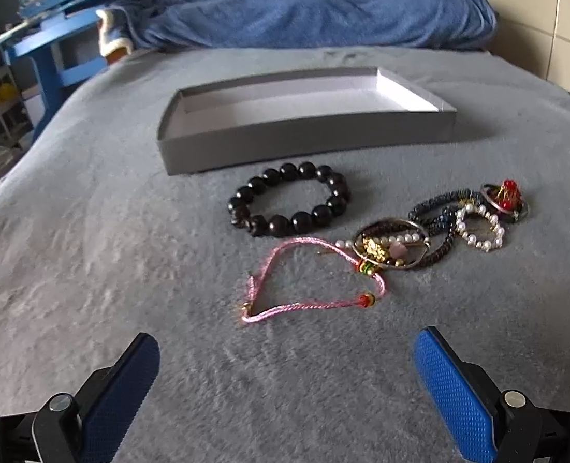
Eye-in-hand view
How far into the scene is the spot at (64, 371), counting from the camera? Report lengths in cm. Format: JSON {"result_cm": 13.1}
Please report the distance between the lens and the spot at (22, 191). Report lengths in cm. Format: JSON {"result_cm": 27.5}
Measured from the camera, is the spot at (420, 89) farther than the spot at (500, 353)? Format: JSON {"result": true}
